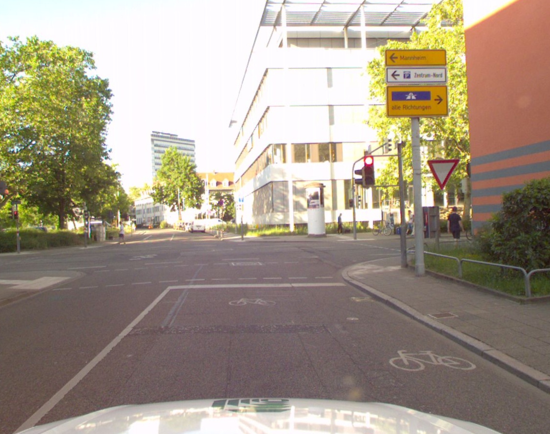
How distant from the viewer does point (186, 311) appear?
801cm

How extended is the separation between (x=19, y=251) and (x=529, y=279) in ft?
103

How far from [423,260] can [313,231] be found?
23.6 metres

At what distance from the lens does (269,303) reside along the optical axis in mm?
8791

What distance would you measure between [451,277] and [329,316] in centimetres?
395

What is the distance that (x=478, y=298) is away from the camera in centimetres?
843

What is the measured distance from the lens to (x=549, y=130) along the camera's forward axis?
13876 millimetres

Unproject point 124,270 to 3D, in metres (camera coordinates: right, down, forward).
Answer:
(-5.27, 1.84, 16.11)

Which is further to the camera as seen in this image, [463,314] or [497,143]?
[497,143]

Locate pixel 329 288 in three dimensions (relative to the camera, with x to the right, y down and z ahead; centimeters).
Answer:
(121, 161, 1083)

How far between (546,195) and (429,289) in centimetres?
269

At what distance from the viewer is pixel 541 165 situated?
14245 mm

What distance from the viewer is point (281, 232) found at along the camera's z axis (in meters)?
40.8

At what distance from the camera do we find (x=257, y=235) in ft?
136

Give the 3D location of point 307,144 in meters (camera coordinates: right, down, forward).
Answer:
(3.47, -7.90, 52.56)

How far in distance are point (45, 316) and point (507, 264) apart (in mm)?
8726

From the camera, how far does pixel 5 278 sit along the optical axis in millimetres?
14287

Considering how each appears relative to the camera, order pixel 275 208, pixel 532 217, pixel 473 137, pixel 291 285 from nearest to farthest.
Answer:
pixel 532 217 < pixel 291 285 < pixel 473 137 < pixel 275 208

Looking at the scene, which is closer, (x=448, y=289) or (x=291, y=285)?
(x=448, y=289)

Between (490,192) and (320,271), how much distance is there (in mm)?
6981

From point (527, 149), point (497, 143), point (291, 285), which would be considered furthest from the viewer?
point (497, 143)

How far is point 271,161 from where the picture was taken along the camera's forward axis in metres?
47.7
